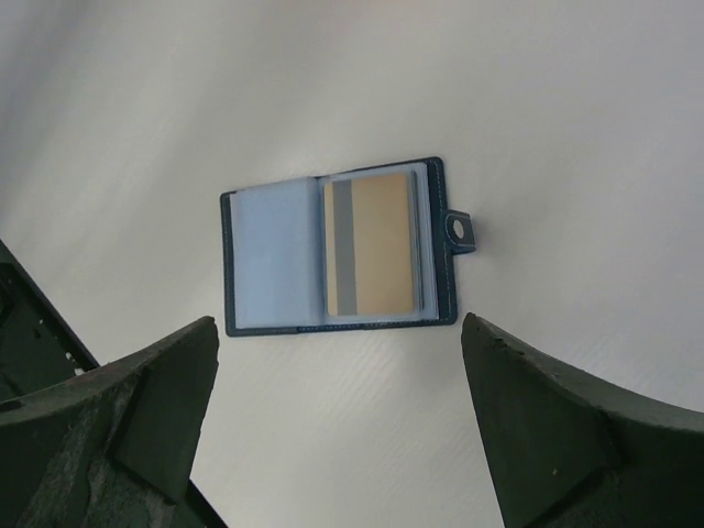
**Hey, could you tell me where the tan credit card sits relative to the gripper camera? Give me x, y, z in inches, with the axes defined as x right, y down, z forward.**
[0.4, -1.4, 10.6]

